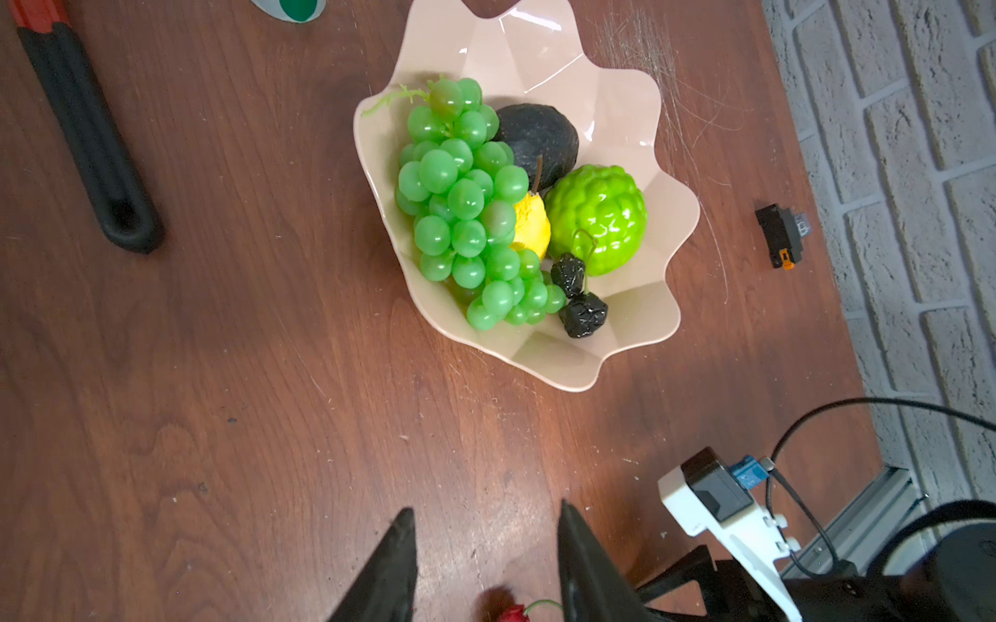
Operator: what's the in-plane offset to the lemon at pixel <530, 212> from the tool tip's line
Reply in plain English.
Robot: Shift it 1.1 inches right and 1.8 inches up.
Operator: How far in front of the tool tip does the lemon at pixel <530, 212> sit along the tool axis, ignoring sideways offset? Reply in plain English.
Robot: 6.5 inches ahead.
Operator: The bowl at pixel <520, 53>, relative to the gripper: left side or right side? Reply in plain English.
Robot: Right, that's it.
Operator: Report the horizontal and vertical correction that brings the gripper in line with the bumpy green ball at pixel <596, 199>. Reply in plain English.
Robot: I'd say 2.8 inches right and 2.0 inches up.
Operator: Tell me the sideways distance I'd have to cover to line up with the dark avocado at pixel <537, 130>. Reply in plain English.
Robot: My estimate is 1.4 inches right.
Operator: Up or down, going by the wrist camera, to point the end effector at the bowl at pixel <520, 53>? Reply in plain English.
Robot: I'd say up.
Operator: Using the camera on my hand, how far up or down is the dark avocado at pixel <537, 130> from where I point? Reply in plain English.
Robot: I'd say 3.5 inches up.
Operator: Along the line the hand is pointing, how far ahead of the fingertips does the dark avocado at pixel <537, 130> lie? Reply in plain English.
Robot: Around 7.9 inches forward.
